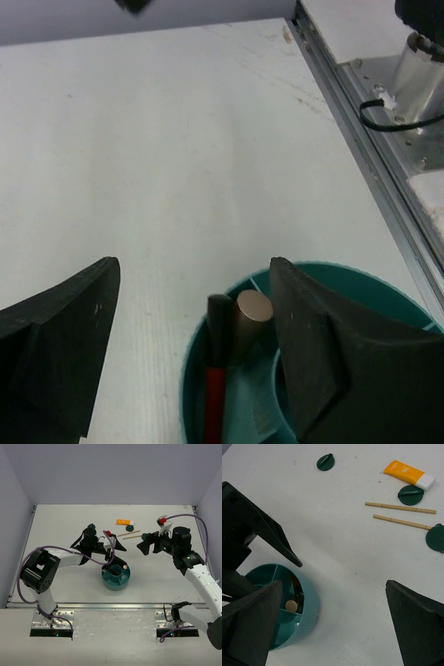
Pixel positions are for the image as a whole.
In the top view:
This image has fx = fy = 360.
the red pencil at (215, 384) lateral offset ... right by 11 mm
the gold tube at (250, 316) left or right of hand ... right
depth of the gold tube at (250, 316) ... 187 mm
